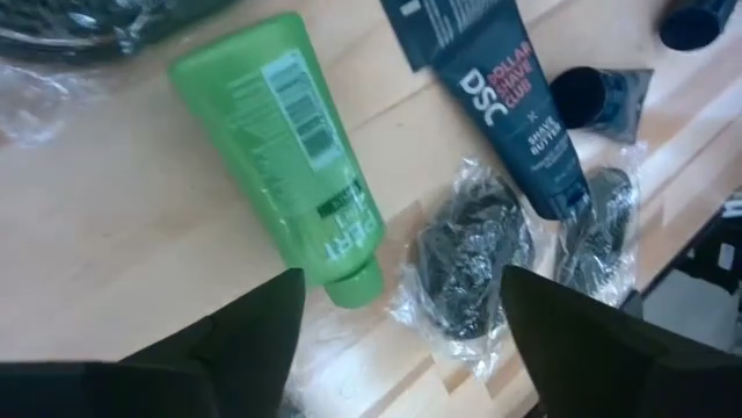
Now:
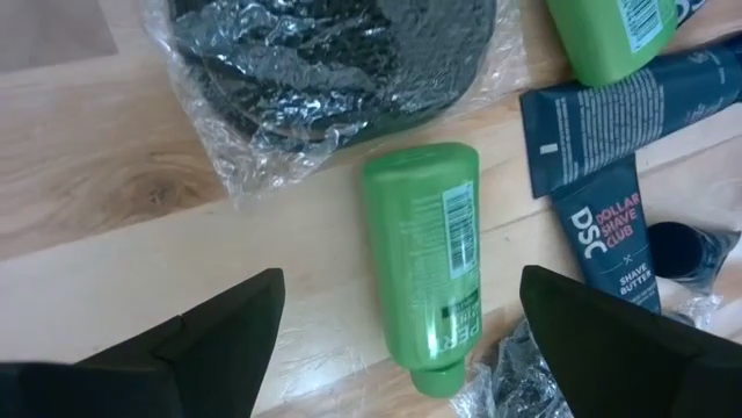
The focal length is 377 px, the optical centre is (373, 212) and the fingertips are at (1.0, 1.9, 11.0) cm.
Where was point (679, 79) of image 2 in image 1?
out of view
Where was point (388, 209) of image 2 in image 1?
[205, 104]
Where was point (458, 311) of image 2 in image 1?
[339, 207]
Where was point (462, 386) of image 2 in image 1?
[387, 289]
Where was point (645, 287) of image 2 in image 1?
[556, 142]
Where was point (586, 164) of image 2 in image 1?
[457, 18]
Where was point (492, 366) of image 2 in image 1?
[415, 262]
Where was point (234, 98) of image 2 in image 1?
out of view
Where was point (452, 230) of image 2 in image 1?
[292, 113]
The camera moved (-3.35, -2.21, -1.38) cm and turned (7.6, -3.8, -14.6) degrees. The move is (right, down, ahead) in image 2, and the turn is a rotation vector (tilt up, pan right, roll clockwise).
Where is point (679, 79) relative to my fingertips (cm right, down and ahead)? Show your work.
In image 1: out of view, so can't triangulate
Depth ≈ 14.4 cm
Right of the camera ≈ 11.9 cm
Down from the camera ≈ -5.2 cm
From the fingertips = (right, down, depth) − fingertips = (11.9, -5.2, 14.4) − (1.0, 1.9, 11.0) = (10.9, -7.1, 3.4) cm
Between the fingers? no
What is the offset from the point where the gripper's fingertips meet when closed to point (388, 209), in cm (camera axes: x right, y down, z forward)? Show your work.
In image 1: (205, 104)
Lens distortion: small
Without the rotation = (205, 104) rotated by (-7.6, 3.8, 14.6) degrees = (263, 125)
Parallax in x = 263 − 388 = -125 px
Pixels from centre = 263 − 373 = -110 px
Depth = (focal length × move right − pixels from centre × move ahead) / parallax = (377 × (-3.35) − (-110) × (-1.38)) / (-125) = (-1262.95 − 151.8) / (-125) = -1414.75 / (-125) = 11.3 cm
Right of the camera = (x − centre x) × depth / focal length = (388 − 373) × 11.3 / 377 = 0.4 cm
Down from the camera = (y − centre y) × depth / focal length = (209 − 212) × 11.3 / 377 = -0.1 cm
From the fingertips = (right, down, depth) − fingertips = (0.4, -0.1, 11.3) − (1.0, 1.9, 11.0) = (-0.6, -2.0, 0.3) cm
Between the fingers? maybe
